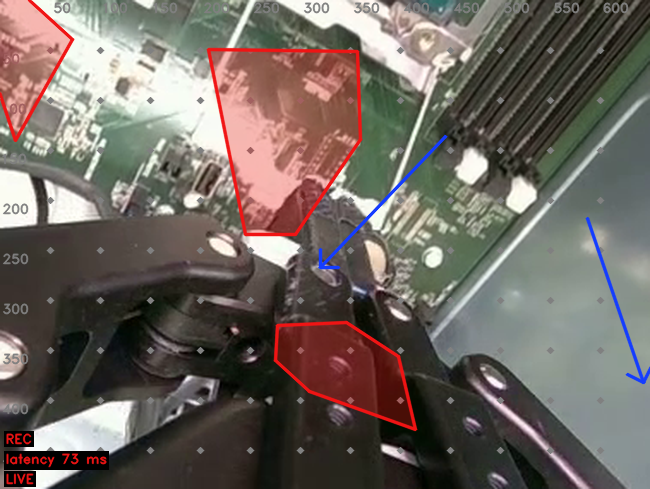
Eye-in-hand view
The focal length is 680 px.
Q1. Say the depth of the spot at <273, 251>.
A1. 13.6 centimetres

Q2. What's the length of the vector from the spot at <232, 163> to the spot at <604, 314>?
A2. 12.7 centimetres

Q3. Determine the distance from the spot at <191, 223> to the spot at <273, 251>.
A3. 2.5 centimetres

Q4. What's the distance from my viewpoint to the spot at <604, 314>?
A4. 19.5 centimetres

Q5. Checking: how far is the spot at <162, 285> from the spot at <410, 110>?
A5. 15.1 centimetres

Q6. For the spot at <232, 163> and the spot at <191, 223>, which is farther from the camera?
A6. The spot at <232, 163>

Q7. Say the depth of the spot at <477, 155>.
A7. 22.4 centimetres

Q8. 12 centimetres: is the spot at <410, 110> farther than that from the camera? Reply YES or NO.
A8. YES

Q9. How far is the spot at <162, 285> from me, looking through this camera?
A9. 9.8 centimetres

